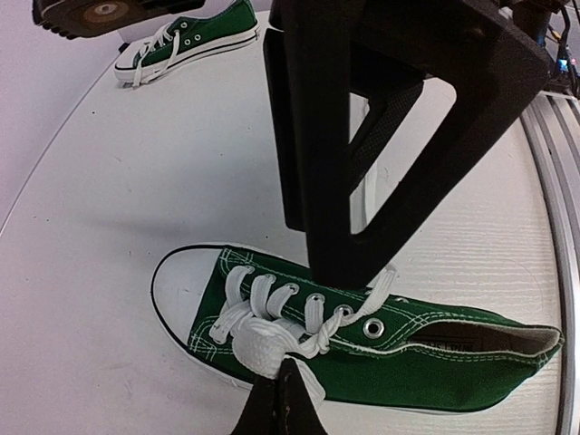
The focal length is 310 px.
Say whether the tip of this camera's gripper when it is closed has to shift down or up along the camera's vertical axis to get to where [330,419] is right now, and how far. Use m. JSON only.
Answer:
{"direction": "down", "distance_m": 0.082}

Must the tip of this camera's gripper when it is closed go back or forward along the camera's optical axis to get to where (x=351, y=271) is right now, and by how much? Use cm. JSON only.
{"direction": "back", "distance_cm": 1.8}

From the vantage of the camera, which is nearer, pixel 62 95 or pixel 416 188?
pixel 416 188

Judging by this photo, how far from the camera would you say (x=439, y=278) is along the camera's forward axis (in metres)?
0.197

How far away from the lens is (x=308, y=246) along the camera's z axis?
7.3cm

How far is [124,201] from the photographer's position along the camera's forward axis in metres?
0.312

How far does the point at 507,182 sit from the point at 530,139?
6.9cm

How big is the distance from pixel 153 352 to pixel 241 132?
0.755 ft

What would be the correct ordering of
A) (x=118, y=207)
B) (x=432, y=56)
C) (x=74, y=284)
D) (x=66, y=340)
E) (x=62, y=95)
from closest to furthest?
(x=432, y=56)
(x=66, y=340)
(x=74, y=284)
(x=118, y=207)
(x=62, y=95)

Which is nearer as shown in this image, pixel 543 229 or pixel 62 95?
pixel 543 229

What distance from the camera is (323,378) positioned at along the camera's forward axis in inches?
6.08

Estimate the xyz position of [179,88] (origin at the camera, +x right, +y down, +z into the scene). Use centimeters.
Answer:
(-14.8, -17.9, 40.6)

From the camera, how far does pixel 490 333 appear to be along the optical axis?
12.0 cm

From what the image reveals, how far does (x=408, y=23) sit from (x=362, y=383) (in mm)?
164

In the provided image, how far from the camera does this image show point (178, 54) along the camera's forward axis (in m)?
0.420

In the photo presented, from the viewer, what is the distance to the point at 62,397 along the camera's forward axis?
20.7 centimetres

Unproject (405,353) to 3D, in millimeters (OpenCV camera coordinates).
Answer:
(64, 74, 141)

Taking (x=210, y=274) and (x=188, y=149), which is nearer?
(x=210, y=274)

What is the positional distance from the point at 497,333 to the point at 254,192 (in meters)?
0.217

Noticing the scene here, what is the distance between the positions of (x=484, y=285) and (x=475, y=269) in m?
0.014

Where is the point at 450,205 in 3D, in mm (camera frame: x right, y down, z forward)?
(135, -5, 223)

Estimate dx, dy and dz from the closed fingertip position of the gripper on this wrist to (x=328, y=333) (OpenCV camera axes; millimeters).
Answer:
(21, 3, 38)

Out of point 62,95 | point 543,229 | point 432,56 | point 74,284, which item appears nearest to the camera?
point 432,56

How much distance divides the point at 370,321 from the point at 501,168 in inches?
7.95

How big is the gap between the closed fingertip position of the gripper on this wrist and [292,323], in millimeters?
53

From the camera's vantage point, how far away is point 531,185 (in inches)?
8.30

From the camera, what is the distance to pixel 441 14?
0.049 m
